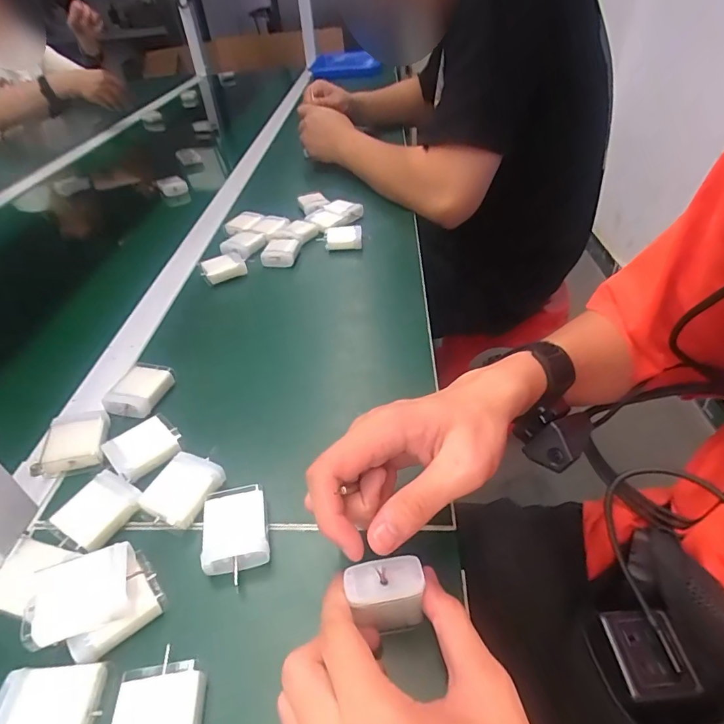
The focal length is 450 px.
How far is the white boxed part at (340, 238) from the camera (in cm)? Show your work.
Edge pixels: (323, 239), (362, 237)
Physical span: about 5.3 cm
Span in pixels = sqrt((362 - 323)^2 + (239 - 237)^2) = 39 px
Depth = focal length * physical span / span in pixels = 450 * 5.3 / 39 = 61.2 cm
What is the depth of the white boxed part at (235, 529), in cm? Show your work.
Edge pixels: (236, 488), (236, 586)
Physical span: about 6.6 cm
Span in pixels = 586 - 488 = 98 px
Depth = focal length * physical span / span in pixels = 450 * 6.6 / 98 = 30.3 cm
